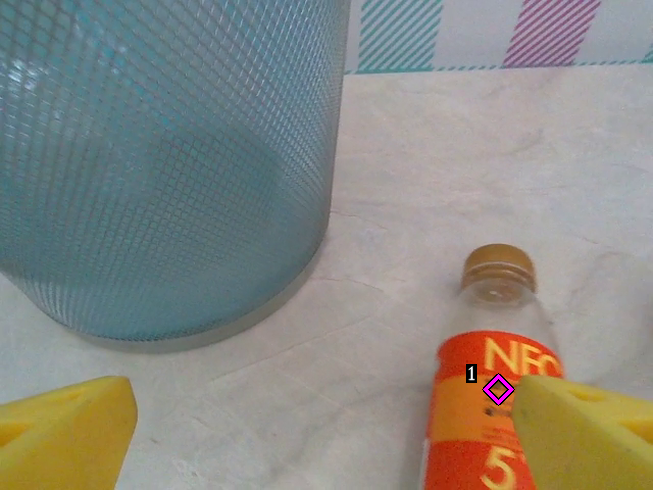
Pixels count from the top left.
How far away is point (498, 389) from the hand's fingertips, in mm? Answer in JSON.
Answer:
{"estimate_mm": 99}
